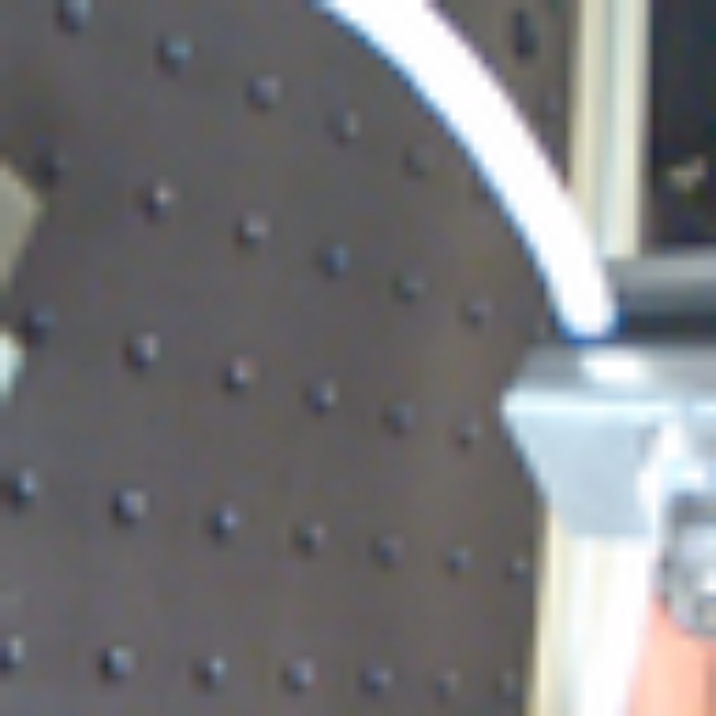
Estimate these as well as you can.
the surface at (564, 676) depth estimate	33.4 cm
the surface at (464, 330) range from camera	30.7 cm
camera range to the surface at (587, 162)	34.7 cm
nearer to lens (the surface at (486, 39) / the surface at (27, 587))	The surface at (27, 587)
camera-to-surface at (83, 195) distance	23.6 cm
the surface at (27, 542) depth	22.6 cm
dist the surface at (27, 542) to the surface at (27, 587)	0.7 cm
